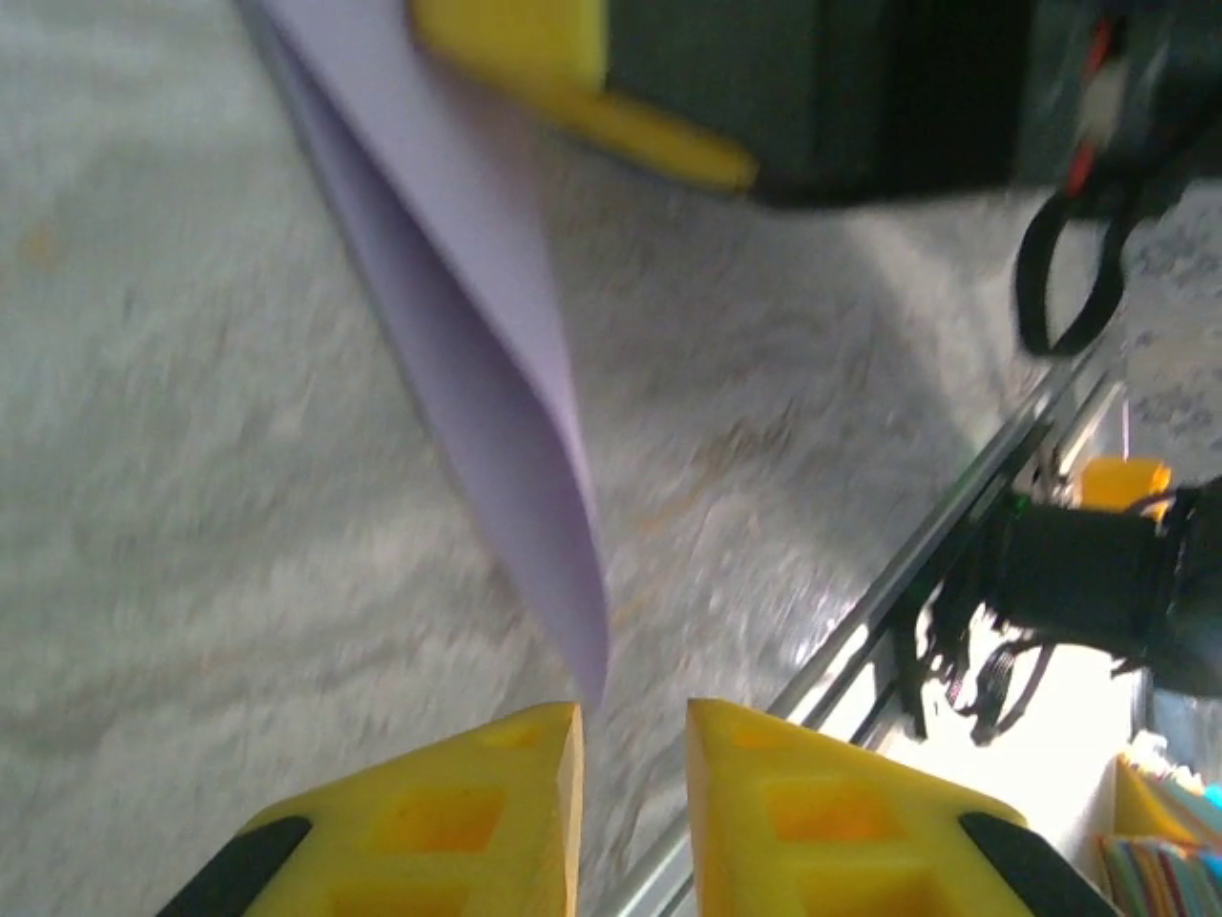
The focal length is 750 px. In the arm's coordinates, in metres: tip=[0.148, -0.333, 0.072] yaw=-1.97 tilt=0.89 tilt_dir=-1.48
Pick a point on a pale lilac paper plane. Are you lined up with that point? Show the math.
Pale lilac paper plane: pixel (422, 161)
Where the gripper would land if it went straight down: (384, 640)
Gap right in the image ~ 0.009 m
Gap up in the image ~ 0.085 m
Image right, in the arm's axes = (cos(yaw), sin(yaw)) = (cos(-1.97), sin(-1.97)) = (-0.389, -0.921)
Image up, in the arm's axes = (-sin(yaw), cos(yaw)) = (0.921, -0.389)
Move = gap right * image right + gap up * image up = 0.009 * (-0.389, -0.921) + 0.085 * (0.921, -0.389) = (0.075, -0.041) m
Target = tip + move = (0.148, -0.333) + (0.075, -0.041) = (0.223, -0.374) m
Distance to move = sqrt(0.075**2 + (-0.041)**2) = 0.085 m
Lined up (within 0.02 m)? 0.085 >= 0.02, so no
